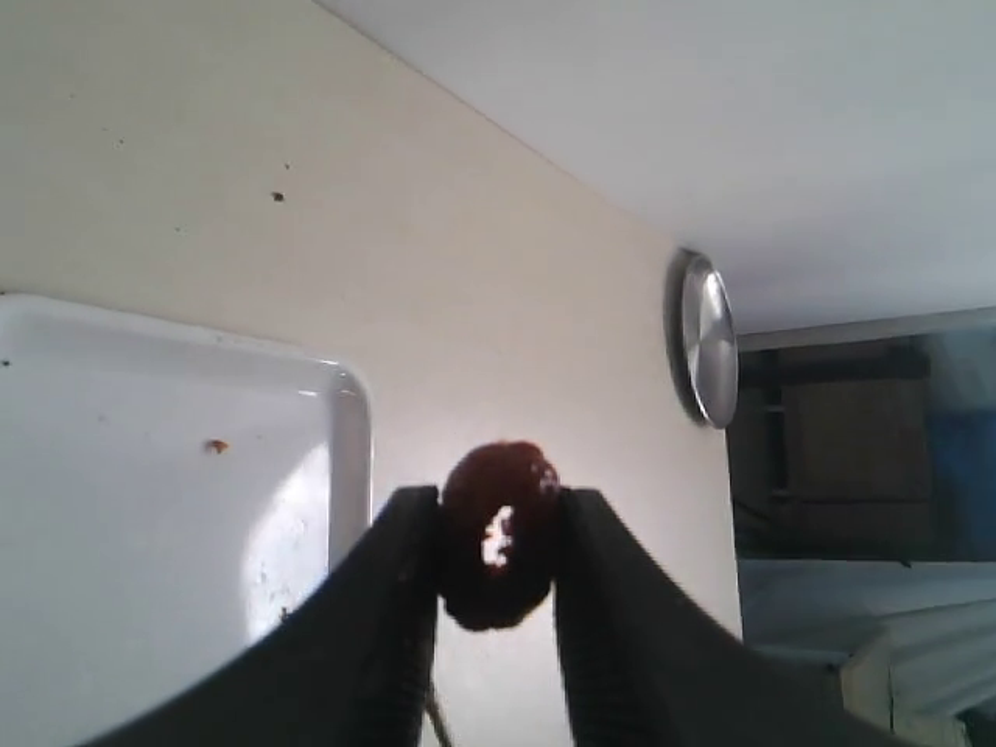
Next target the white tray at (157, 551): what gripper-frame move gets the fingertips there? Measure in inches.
Left: 5 in, then down: 4 in, then forward: 5 in.

